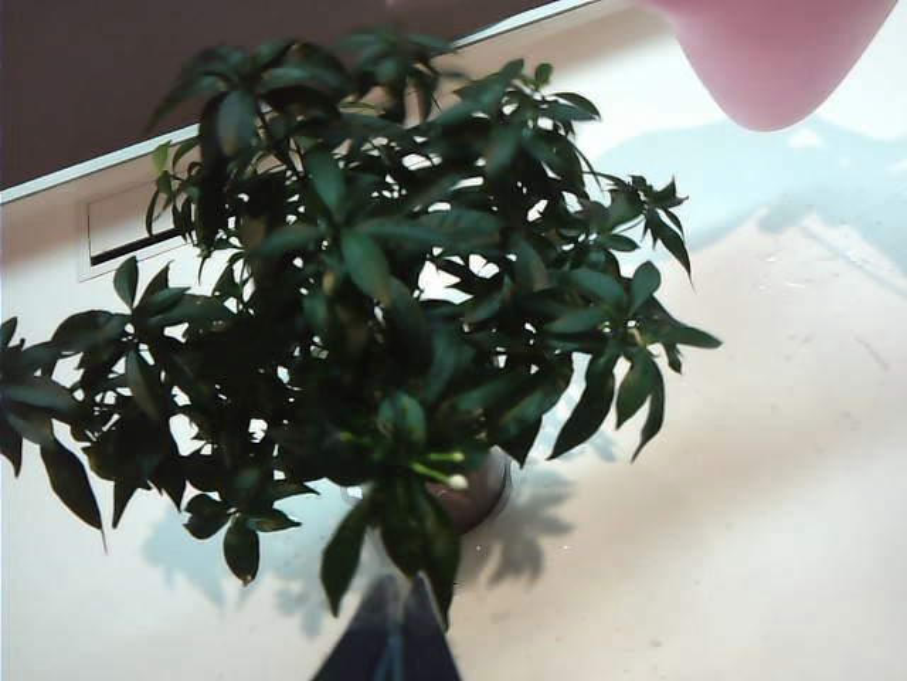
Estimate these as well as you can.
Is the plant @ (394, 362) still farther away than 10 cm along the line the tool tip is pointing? No
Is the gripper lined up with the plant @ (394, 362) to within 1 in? Yes
